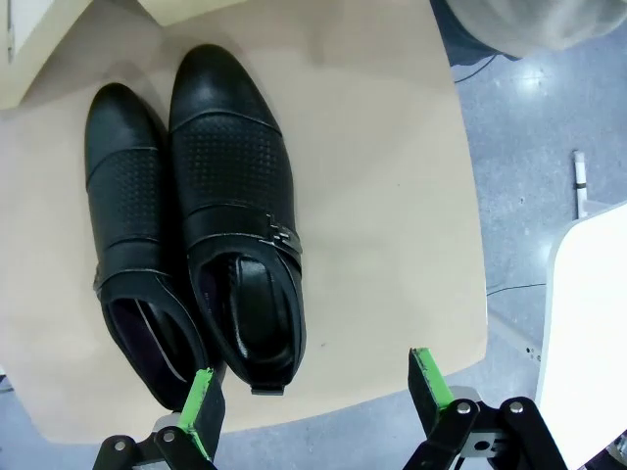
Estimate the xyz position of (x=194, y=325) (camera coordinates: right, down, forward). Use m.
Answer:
(-0.083, 0.058, 0.234)

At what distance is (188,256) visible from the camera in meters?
0.21

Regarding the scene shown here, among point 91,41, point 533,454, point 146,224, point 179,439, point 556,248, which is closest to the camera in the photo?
point 533,454

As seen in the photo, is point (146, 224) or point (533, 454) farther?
point (146, 224)

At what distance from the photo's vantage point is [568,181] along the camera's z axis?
1290 mm

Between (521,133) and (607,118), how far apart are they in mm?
641

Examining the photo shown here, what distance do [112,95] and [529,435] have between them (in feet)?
1.06

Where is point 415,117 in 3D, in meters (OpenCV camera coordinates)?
(0.093, -0.114, 0.302)

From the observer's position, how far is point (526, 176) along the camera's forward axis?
1266 millimetres

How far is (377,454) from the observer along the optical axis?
1484 millimetres

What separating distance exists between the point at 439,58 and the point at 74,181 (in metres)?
0.36

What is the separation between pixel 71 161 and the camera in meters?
0.28

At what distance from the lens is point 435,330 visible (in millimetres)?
351

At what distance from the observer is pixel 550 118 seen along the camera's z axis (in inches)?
47.95

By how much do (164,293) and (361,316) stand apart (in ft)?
0.63

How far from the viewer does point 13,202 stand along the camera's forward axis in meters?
0.27

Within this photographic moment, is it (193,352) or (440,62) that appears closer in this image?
(193,352)

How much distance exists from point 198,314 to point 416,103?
25.7cm

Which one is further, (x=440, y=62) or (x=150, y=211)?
(x=440, y=62)

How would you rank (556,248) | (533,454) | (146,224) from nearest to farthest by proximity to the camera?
(533,454), (146,224), (556,248)

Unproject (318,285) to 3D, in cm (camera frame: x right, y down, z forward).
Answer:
(0.5, 3.9, 32.6)

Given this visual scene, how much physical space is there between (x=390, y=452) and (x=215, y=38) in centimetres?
177.2

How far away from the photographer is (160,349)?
0.25m
